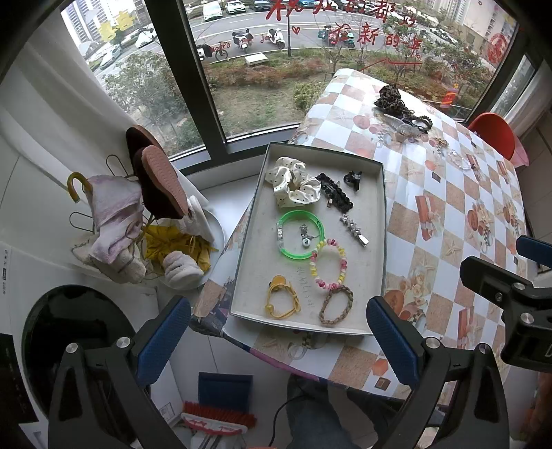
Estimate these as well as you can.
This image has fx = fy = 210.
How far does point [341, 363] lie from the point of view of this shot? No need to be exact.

about 11 inches

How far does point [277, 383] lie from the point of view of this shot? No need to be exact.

about 29 inches

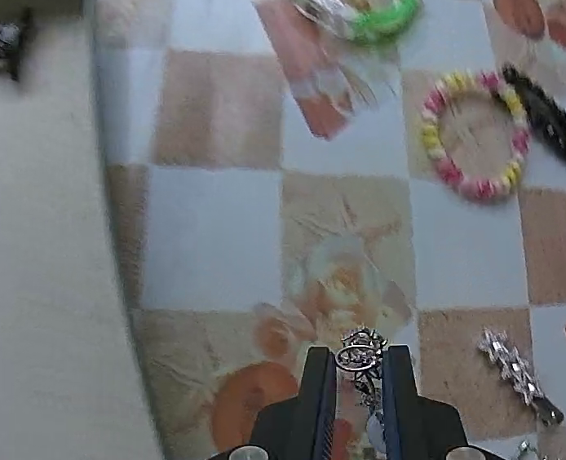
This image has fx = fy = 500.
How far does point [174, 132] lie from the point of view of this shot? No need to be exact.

about 9 inches

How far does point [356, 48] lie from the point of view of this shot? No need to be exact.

about 11 inches

